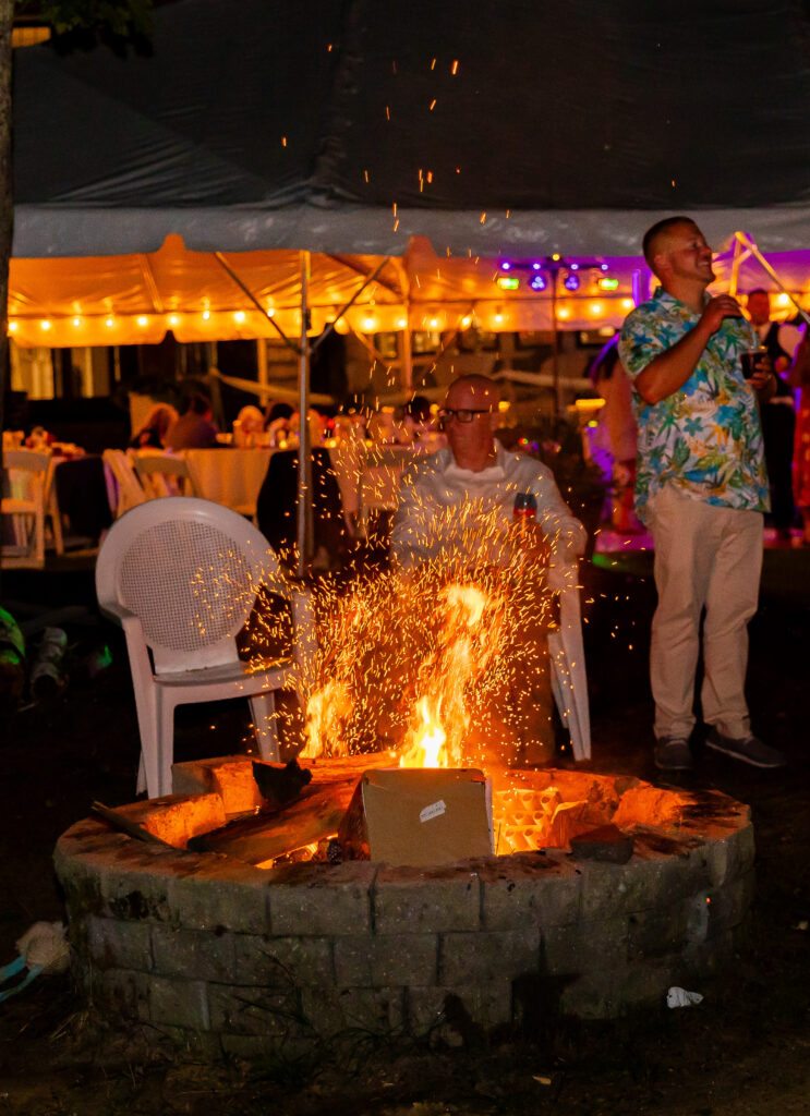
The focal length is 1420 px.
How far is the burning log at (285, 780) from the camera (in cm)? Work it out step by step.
Edges: (253, 778), (312, 778)
Physical size ≈ 17.1 cm
Apparent size = 312 − 253 = 59 px
Distance = focal length × physical size / apparent size = 1420 × 17.1 / 59 = 411.6 cm
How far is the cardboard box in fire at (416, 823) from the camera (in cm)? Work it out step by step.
Edges: (341, 821), (492, 820)
Physical size ≈ 38.9 cm
Apparent size = √((492 − 341)² + (821 − 820)²) = 151 px
Distance = focal length × physical size / apparent size = 1420 × 38.9 / 151 = 365.8 cm
